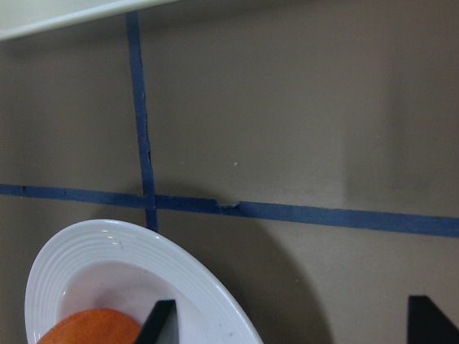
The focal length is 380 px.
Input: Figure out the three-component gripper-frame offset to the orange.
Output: left: 12.6 cm, down: 6.1 cm and forward: 8.5 cm
